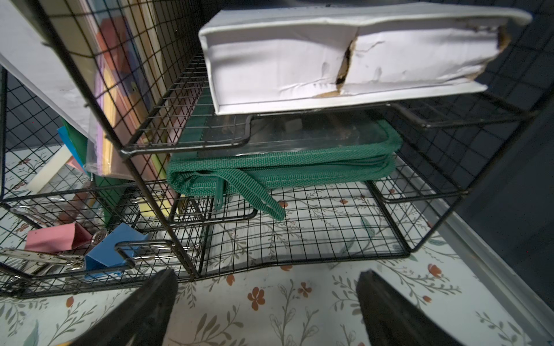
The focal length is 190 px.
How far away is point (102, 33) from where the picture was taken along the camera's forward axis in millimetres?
121

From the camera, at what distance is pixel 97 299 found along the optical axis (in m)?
0.184

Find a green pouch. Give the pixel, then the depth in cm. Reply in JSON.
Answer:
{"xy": [284, 167], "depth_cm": 14.4}

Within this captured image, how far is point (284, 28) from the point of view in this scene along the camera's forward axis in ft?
0.327

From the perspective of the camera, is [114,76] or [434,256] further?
[434,256]

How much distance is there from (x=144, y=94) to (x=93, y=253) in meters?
0.137

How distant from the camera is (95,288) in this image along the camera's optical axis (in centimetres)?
18.9

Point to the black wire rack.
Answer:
[299,239]

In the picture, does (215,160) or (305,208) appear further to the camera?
(305,208)

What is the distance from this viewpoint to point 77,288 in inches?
7.41

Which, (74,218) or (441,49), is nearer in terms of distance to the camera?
(441,49)

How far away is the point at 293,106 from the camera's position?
12.0 centimetres

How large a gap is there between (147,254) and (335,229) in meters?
0.204

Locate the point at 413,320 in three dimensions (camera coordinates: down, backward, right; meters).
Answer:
(0.046, -0.063, 0.047)

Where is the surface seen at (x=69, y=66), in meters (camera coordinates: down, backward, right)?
(-0.034, -0.069, -0.071)

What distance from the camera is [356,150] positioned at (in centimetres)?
13.9

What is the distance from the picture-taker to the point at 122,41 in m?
0.136

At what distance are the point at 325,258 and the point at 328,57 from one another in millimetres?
173

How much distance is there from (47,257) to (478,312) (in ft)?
1.275

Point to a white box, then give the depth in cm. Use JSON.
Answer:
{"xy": [345, 59], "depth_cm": 11.4}
